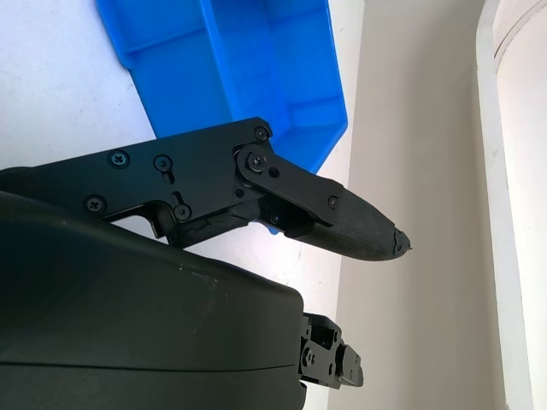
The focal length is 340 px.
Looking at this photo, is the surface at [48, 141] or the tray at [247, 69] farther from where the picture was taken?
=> The tray at [247, 69]
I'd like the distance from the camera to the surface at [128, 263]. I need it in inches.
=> ~2.3 inches
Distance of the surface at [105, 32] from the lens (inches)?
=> ~7.9 inches
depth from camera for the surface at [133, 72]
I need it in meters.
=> ~0.209 meters
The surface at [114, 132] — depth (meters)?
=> ~0.207 meters
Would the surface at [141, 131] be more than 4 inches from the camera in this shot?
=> Yes
